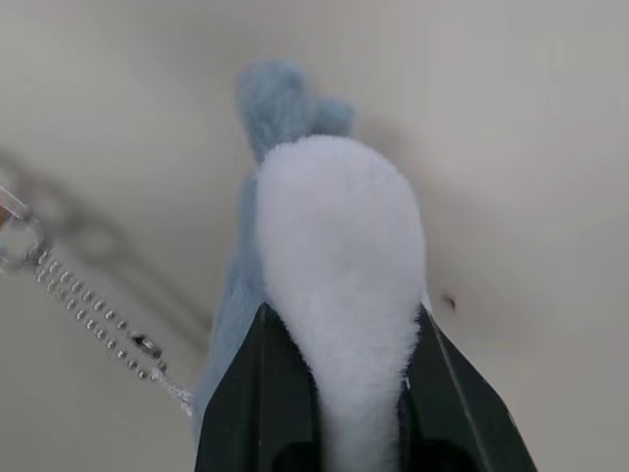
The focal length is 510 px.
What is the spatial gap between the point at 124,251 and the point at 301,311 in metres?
0.11

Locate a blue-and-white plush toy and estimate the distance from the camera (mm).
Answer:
[331, 270], 71 mm

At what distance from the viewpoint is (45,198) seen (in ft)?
0.52

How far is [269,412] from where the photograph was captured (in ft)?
0.20

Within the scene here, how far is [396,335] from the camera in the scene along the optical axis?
7.0 cm

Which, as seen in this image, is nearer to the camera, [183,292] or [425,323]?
[425,323]

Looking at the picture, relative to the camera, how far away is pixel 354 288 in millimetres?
71

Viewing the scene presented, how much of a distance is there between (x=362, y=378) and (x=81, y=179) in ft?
0.43

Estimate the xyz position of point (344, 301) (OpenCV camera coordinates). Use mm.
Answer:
(4, 9, 70)

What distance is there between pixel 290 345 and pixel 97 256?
0.361 ft

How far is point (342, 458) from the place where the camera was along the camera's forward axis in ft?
0.21

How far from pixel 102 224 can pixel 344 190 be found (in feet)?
0.36

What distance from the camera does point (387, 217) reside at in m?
0.08

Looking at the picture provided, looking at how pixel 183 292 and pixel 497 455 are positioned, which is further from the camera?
pixel 183 292

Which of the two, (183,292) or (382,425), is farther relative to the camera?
(183,292)

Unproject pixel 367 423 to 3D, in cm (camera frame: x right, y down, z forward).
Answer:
(0.7, 2.4, 6.5)

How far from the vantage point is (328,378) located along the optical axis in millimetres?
67

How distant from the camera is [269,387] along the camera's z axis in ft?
0.21
